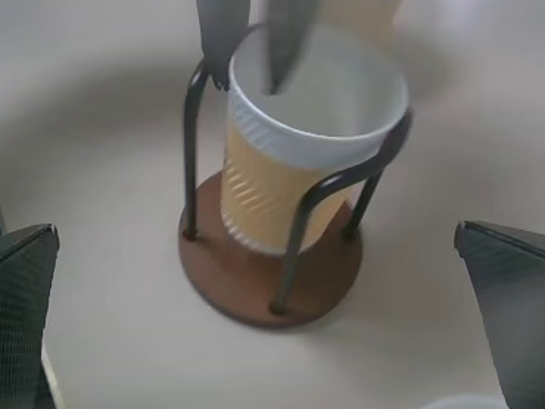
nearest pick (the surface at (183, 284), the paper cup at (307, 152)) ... The paper cup at (307, 152).
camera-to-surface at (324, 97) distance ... 264 millimetres.
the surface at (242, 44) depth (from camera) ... 230 millimetres.
